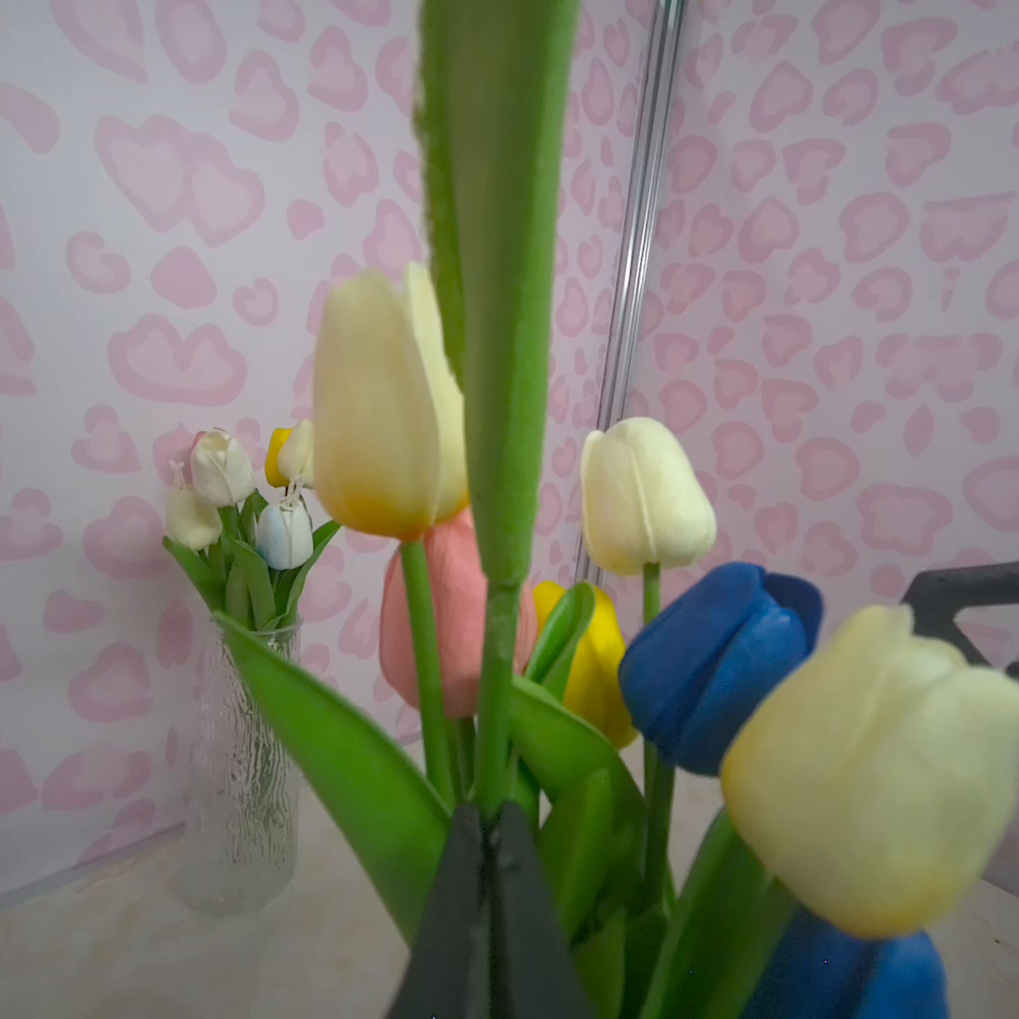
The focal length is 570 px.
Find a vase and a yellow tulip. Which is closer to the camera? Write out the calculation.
Vase: pixel (236, 872), depth ≈ 41.5 cm
Yellow tulip: pixel (870, 769), depth ≈ 8.1 cm
Depths: 8.1 < 41.5
Answer: yellow tulip
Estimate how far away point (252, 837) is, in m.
0.42
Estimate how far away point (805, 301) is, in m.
0.71
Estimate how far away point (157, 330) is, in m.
0.44
